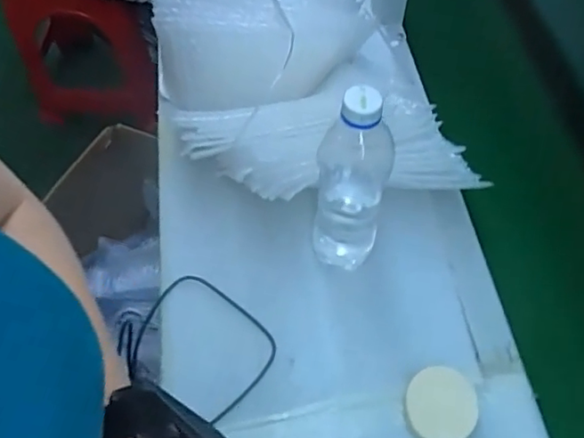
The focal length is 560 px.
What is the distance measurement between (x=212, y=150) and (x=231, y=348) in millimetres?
193

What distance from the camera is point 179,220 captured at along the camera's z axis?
634 millimetres

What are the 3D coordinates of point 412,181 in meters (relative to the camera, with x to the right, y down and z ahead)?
(0.127, -0.040, 0.578)

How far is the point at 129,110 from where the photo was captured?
66.05 inches

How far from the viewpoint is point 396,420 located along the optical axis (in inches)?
19.91

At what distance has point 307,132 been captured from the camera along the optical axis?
0.547 m

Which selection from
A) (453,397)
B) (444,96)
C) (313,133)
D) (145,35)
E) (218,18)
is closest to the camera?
(453,397)

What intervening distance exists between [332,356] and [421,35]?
0.725 meters

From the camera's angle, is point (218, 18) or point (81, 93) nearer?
point (218, 18)

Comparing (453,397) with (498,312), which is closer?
(453,397)

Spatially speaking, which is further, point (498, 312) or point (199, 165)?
point (199, 165)

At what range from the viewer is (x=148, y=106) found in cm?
165.7

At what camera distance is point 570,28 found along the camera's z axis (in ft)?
3.279

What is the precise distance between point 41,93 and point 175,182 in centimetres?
124.5

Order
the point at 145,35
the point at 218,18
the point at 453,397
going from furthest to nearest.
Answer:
the point at 145,35 → the point at 218,18 → the point at 453,397

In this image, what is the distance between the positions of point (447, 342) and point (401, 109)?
25.9 cm

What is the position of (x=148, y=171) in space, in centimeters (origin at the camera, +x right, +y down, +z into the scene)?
(-29.2, -10.0, 118.8)

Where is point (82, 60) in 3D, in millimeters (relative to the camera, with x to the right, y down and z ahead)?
(-606, -466, 1680)

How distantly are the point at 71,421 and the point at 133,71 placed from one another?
5.051ft

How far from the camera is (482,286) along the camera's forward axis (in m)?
0.572

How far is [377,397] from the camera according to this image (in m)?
0.521

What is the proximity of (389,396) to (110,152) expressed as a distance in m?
0.852

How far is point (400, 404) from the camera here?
1.687 ft
